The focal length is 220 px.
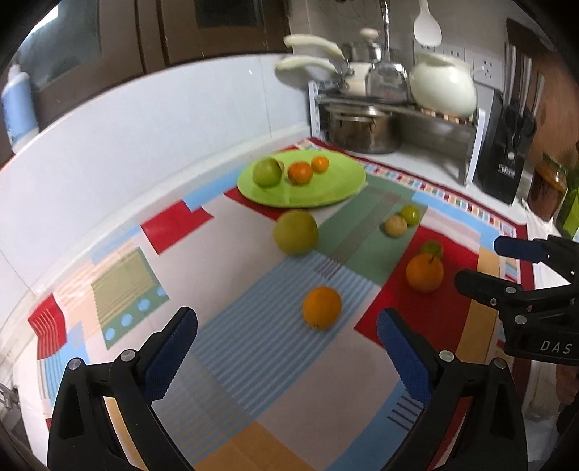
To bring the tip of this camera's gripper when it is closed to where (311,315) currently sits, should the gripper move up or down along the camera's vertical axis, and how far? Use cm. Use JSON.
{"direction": "down", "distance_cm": 2.1}

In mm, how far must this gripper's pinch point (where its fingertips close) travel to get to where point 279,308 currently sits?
80

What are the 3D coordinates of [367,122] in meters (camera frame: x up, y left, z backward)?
(0.265, -0.172, -0.402)

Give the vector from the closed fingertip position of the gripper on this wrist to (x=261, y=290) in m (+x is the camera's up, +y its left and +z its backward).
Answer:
(-0.010, 0.026, -0.093)

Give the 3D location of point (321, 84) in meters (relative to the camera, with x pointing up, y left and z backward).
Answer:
(0.401, -0.086, -0.442)

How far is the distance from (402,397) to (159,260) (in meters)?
0.320

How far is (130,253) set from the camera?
0.933ft

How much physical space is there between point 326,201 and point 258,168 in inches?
5.14

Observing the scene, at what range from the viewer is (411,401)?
4.80 inches

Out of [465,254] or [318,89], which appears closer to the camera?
[465,254]

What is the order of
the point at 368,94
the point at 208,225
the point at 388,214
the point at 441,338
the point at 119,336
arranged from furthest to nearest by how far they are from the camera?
the point at 368,94
the point at 208,225
the point at 388,214
the point at 119,336
the point at 441,338

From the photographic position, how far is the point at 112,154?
0.238 m

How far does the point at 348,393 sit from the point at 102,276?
35.9cm

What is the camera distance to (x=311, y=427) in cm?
12.3

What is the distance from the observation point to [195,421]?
0.416ft

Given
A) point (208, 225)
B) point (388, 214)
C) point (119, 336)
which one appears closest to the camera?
point (119, 336)

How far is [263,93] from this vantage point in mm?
391

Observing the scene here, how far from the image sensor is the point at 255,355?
17.2 cm

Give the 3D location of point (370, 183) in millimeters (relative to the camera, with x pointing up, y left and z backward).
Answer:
(109, -146, -360)

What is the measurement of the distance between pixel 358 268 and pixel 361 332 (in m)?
0.074

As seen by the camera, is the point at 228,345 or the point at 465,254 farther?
the point at 465,254

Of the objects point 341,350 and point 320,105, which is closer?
point 341,350

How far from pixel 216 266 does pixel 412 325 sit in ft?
0.725

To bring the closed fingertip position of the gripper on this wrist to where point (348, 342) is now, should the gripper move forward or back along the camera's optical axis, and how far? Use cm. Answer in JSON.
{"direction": "forward", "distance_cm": 4.1}

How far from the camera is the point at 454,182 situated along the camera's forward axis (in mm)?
356

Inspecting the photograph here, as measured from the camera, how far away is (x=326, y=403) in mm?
136

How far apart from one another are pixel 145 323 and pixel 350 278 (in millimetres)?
229
